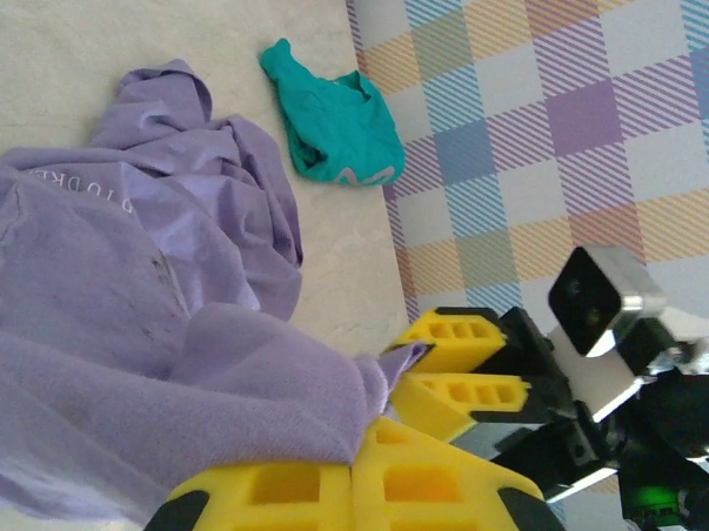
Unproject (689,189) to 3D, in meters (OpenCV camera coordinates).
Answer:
(0.447, -0.101, 0.616)

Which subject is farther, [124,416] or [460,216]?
[460,216]

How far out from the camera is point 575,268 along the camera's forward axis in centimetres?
22.2

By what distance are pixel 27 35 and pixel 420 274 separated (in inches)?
24.93

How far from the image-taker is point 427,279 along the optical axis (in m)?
0.81

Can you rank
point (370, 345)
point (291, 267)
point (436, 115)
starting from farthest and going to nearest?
point (436, 115) > point (370, 345) > point (291, 267)

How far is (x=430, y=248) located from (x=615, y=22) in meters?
0.41

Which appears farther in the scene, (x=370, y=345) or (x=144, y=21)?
(x=370, y=345)

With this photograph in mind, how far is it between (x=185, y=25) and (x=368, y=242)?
1.171 ft

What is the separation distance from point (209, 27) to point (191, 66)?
0.06 meters

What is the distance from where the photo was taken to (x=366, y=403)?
82mm

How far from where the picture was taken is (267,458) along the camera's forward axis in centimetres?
7.1

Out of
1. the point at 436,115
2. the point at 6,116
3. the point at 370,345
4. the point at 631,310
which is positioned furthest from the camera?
the point at 436,115

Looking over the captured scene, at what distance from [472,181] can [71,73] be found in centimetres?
58.0

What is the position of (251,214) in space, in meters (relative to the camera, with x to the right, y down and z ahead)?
(-0.088, -0.043, 0.391)

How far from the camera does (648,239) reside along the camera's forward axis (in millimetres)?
646

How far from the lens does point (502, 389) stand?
0.21 meters

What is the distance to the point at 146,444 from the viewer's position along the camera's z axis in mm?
77

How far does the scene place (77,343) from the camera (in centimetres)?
19.6

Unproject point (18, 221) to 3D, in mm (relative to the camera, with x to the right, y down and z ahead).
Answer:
(-150, -20, 202)

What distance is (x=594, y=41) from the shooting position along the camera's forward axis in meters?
0.64

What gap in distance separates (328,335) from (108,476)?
457mm

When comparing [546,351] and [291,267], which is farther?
[291,267]
